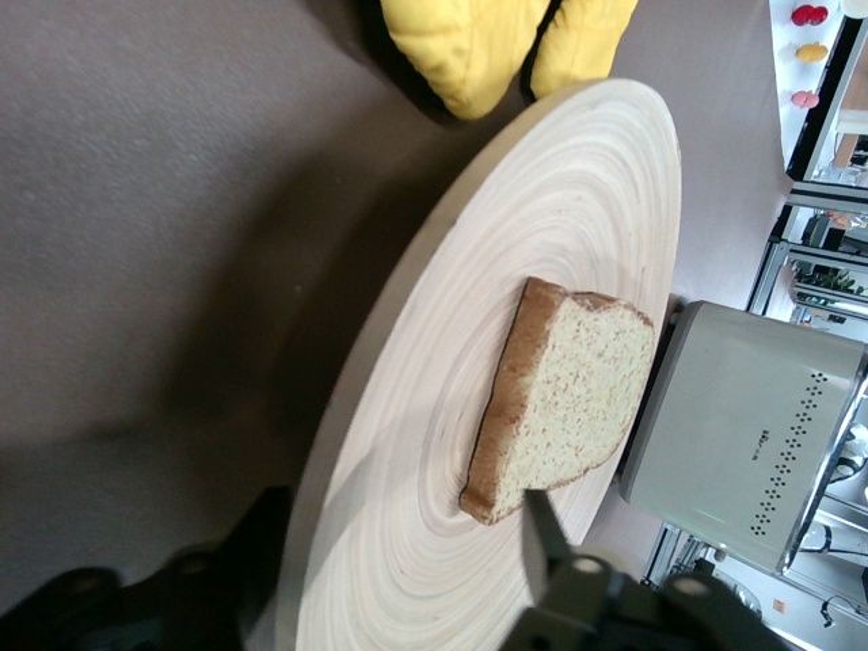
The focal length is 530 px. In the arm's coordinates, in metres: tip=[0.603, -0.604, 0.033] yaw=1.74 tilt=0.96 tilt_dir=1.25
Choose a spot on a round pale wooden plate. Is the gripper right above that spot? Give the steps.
Round pale wooden plate: at (567, 202)
Going straight down, the gripper lands at: (370, 507)
Offset right in the picture ≈ 0.119 m
Offset up in the picture ≈ 0.076 m
Picture right, in the arm's axes = (cos(yaw), sin(yaw)) = (cos(1.74), sin(1.74)) = (-0.168, 0.986)
Picture up, in the arm's axes = (-sin(yaw), cos(yaw)) = (-0.986, -0.168)
Move = offset right × picture right + offset up × picture up = 0.119 × (-0.168, 0.986) + 0.076 × (-0.986, -0.168) = (-0.095, 0.105) m
Goal = tip + move = (0.603, -0.604) + (-0.095, 0.105) = (0.508, -0.499) m
Distance to move = √((-0.095)² + 0.105²) = 0.142 m
Lined up (within 0.02 m)? 0.142 ≥ 0.02, so no
